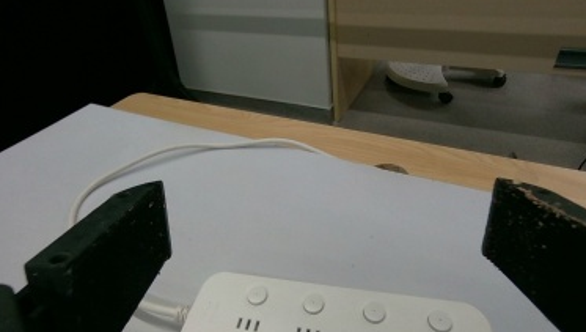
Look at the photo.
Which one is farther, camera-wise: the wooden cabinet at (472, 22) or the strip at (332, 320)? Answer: the wooden cabinet
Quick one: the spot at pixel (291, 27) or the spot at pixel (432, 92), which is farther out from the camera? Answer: the spot at pixel (432, 92)
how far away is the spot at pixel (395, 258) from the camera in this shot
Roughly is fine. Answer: approx. 0.3 metres
